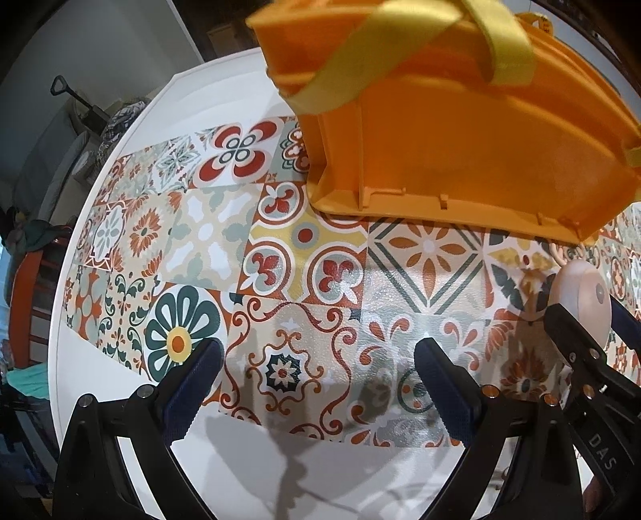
Depth reading at point <383, 365>? In camera coordinates, point <383, 365> has a depth of 147 mm.
whether point <334, 216> is farther from the viewer than point <511, 154> Yes.
Can you measure point <242, 411> to the patterned table mat near <305, 280>? In the real scene, point <242, 411> and the patterned table mat near <305, 280> are separated by 107 mm, point to point.
Depth order question: does the patterned table mat near <305, 280> come after point <460, 153> going away from the camera? Yes.
